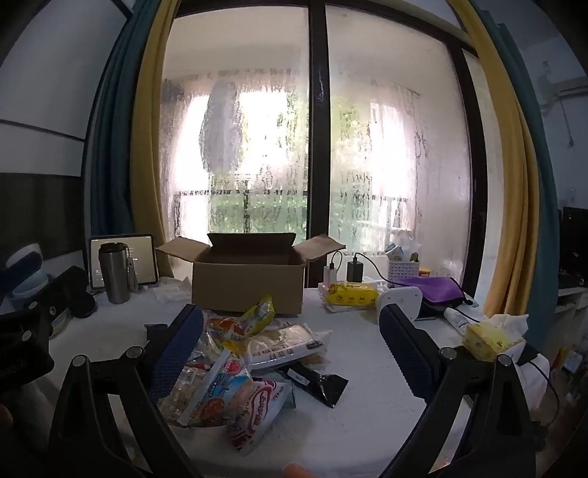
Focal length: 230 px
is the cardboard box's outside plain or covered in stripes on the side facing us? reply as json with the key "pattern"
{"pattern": "plain"}

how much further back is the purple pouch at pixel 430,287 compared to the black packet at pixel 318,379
It's 24.0 cm farther away.

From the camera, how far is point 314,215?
Roughly 79.0 cm from the viewpoint.

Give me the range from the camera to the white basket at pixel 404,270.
59.9 cm or so.

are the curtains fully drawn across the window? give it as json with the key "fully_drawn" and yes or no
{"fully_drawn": "no"}

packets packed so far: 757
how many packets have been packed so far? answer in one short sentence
757 packets have been packed so far.

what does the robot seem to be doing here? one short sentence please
it seems to be packing the pile of snack packets into the cardboard box.

